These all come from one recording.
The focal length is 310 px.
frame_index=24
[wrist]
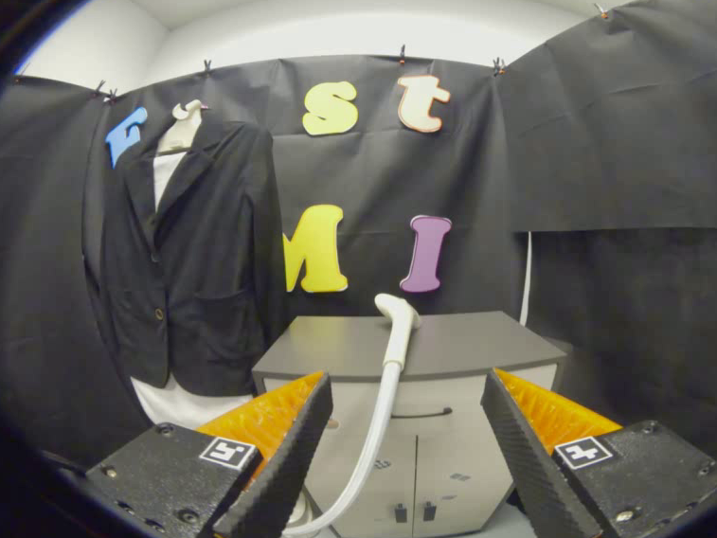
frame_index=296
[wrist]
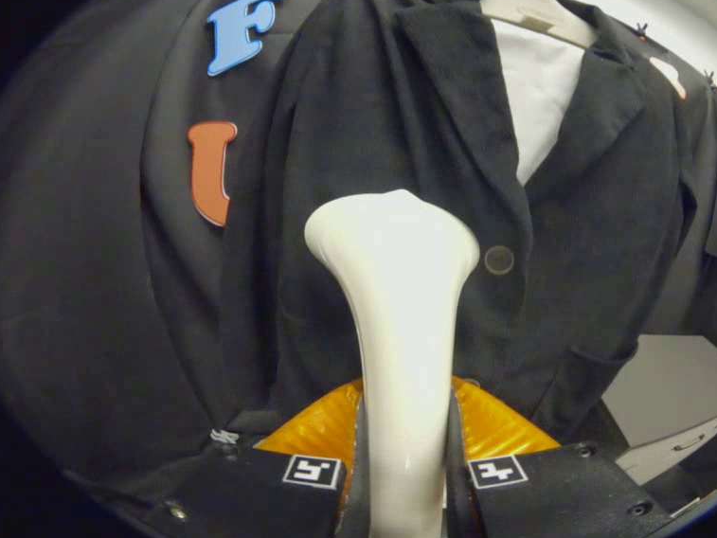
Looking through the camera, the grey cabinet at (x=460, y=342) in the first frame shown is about 0.55 meters away.
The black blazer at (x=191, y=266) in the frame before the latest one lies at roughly 0.52 meters from the camera.
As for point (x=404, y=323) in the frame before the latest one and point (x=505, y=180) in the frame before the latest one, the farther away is point (x=505, y=180) in the frame before the latest one.
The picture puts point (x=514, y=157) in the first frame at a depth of 0.92 meters.
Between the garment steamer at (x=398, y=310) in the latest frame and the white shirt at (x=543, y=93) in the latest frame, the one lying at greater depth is the white shirt.
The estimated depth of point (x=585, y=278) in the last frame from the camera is 0.19 meters.
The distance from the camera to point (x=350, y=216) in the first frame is 1.01 meters.
